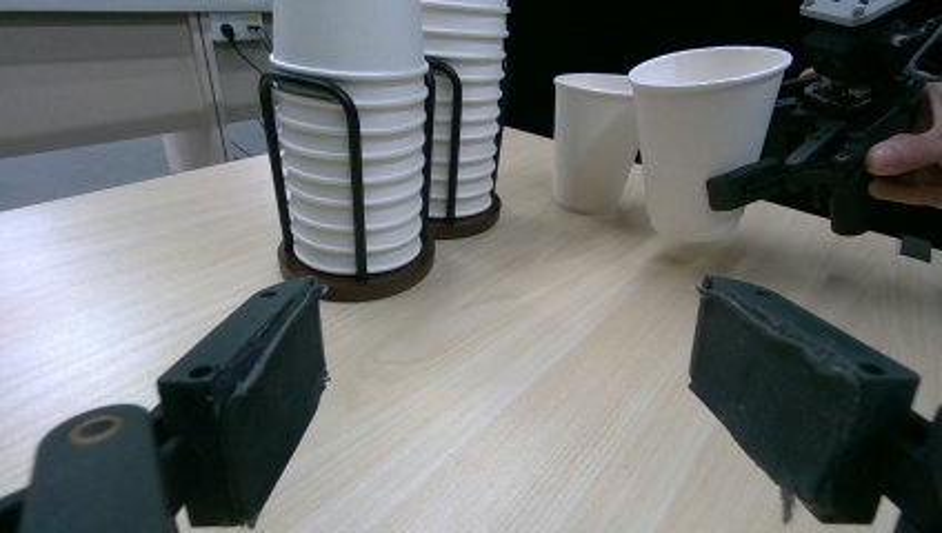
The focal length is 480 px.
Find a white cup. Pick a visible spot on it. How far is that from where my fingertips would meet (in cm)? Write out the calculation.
Where the fingertips would meet: at (512, 298), depth ~ 11.4 cm
White cup: at (705, 87), depth ~ 26.6 cm
Ahead = object depth - fingertip depth = 26.6 - 11.4 = 15.2 cm
Right of the fingertips ~ 12.0 cm
Down from the fingertips ~ -10.7 cm
Distance = sqrt(ahead**2 + right**2 + down**2) = sqrt(15.2**2 + 12.0**2 + (-10.7)**2) = 22.1 cm
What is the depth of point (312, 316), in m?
0.093
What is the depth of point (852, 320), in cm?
31.6
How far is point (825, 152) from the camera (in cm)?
28.4
